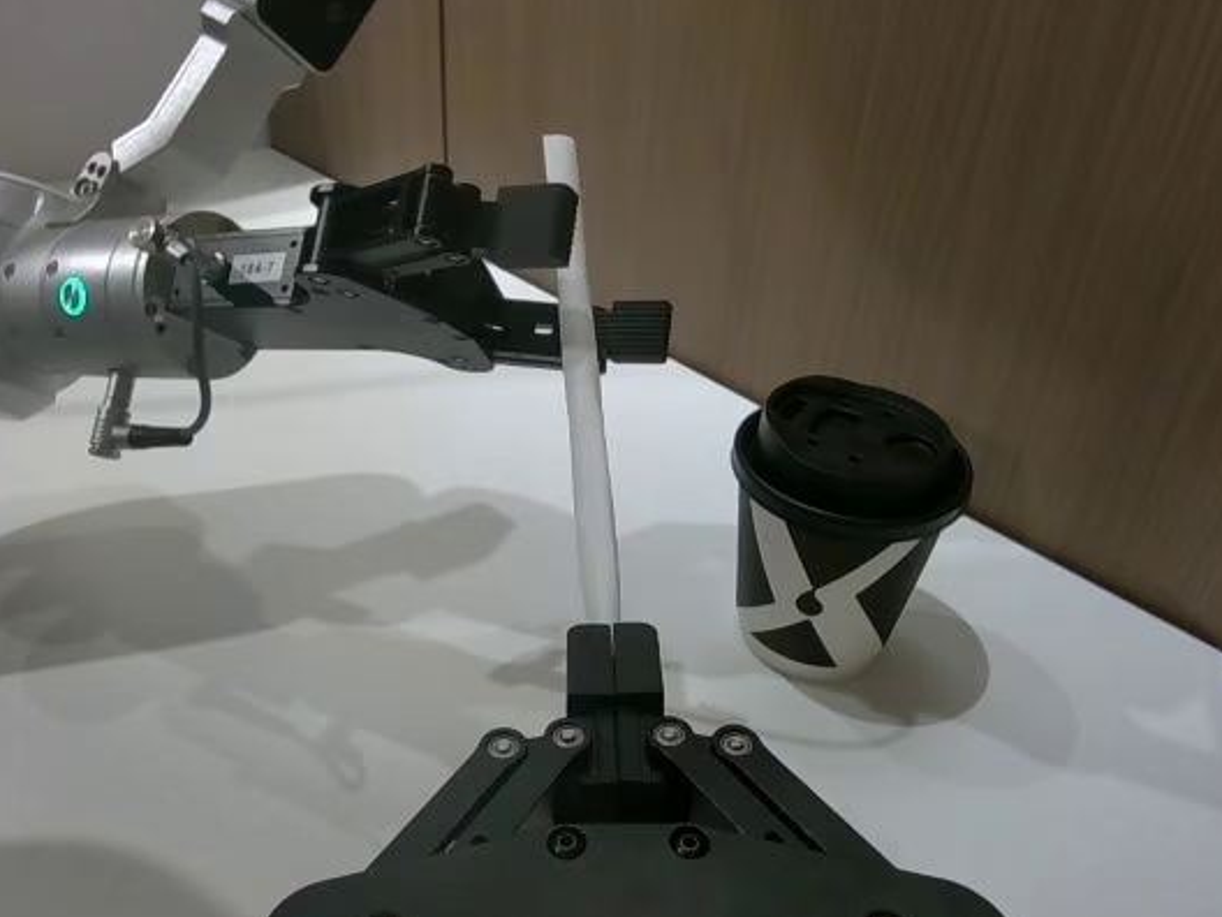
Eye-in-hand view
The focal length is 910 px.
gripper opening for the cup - 8.0 centimeters
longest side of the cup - 12.2 centimeters
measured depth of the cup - 32.2 centimeters
